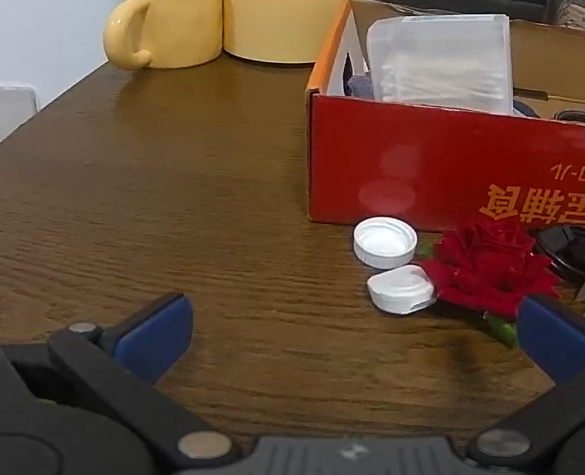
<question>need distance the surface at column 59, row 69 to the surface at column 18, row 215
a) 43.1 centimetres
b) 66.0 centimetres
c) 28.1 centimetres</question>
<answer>b)</answer>
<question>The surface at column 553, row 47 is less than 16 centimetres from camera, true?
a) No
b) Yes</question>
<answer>a)</answer>
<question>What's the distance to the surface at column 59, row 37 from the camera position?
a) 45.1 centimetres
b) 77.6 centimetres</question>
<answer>b)</answer>
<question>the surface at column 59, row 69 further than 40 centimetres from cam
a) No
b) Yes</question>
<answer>b)</answer>
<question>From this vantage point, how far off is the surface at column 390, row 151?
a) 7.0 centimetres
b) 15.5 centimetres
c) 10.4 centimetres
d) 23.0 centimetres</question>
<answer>d)</answer>
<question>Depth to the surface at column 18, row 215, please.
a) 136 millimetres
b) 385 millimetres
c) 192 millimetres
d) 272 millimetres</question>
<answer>d)</answer>
